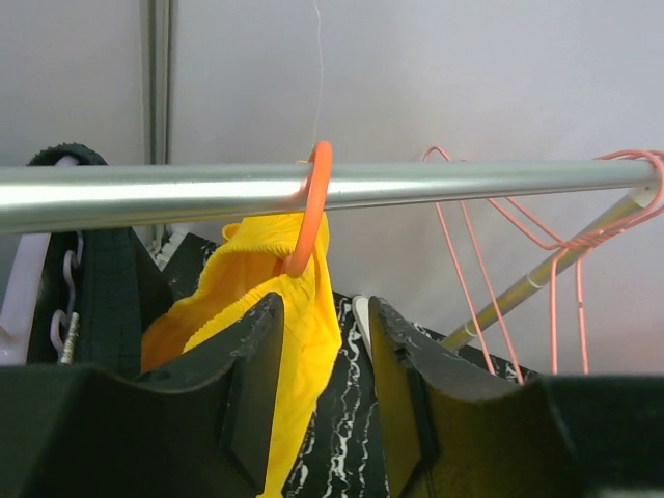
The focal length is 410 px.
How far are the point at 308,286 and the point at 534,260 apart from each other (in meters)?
0.549

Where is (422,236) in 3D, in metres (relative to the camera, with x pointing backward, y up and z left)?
(-0.665, 0.028, -0.147)

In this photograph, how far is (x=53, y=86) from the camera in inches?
16.33

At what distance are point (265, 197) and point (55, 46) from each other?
15.23 inches

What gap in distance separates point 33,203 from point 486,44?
0.467 meters

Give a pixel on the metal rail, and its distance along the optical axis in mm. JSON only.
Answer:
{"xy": [157, 191], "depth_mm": 127}

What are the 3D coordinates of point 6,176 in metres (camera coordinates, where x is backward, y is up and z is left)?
(-0.108, 0.021, 0.089)

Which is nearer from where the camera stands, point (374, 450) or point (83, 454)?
point (83, 454)

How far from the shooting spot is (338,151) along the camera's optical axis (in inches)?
22.99

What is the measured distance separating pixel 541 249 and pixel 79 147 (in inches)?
24.22

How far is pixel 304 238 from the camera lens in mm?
154

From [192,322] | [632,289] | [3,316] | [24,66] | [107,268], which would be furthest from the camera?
[632,289]

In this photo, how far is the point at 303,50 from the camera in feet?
1.605

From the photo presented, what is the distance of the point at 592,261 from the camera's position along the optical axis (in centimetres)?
62.4

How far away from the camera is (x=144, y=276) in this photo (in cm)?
41.4

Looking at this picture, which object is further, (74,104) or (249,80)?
(249,80)

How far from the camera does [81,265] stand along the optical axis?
28.6 cm

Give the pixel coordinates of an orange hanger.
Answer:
(313, 198)

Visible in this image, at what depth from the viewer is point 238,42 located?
50.0cm
